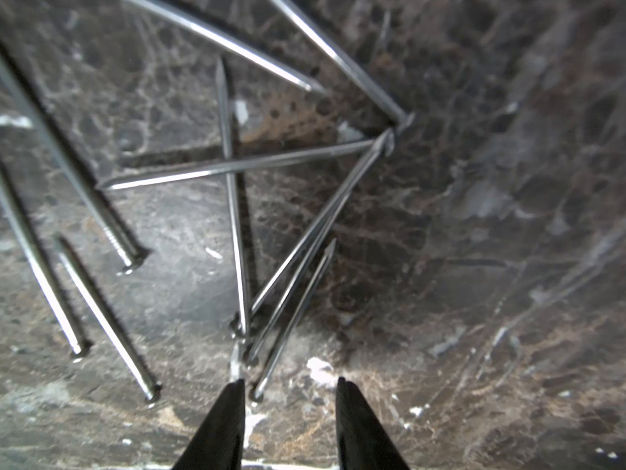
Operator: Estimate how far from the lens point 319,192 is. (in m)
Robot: 0.074 meters
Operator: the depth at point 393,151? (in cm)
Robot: 7.0 centimeters
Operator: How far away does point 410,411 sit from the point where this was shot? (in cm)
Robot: 11.7 centimeters
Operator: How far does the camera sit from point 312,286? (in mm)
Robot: 87 millimeters
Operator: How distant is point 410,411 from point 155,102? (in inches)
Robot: 5.5 inches
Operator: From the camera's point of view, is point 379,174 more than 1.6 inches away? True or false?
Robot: true
